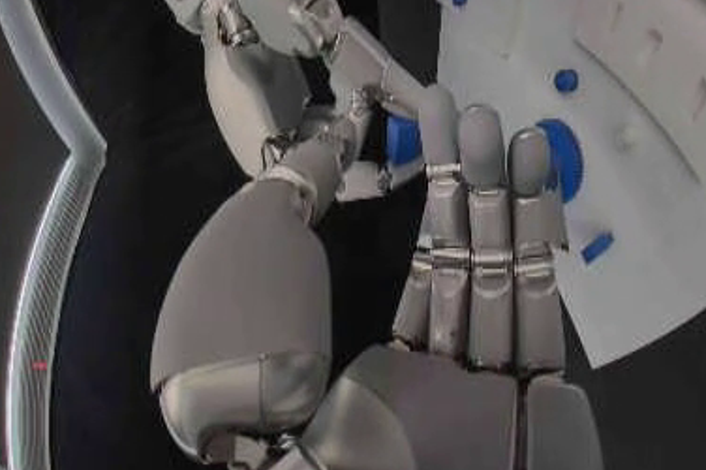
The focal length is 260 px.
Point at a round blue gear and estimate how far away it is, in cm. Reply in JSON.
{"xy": [564, 143], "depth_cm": 16.8}
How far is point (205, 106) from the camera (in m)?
1.07
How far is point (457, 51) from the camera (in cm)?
31.2
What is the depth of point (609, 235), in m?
0.15
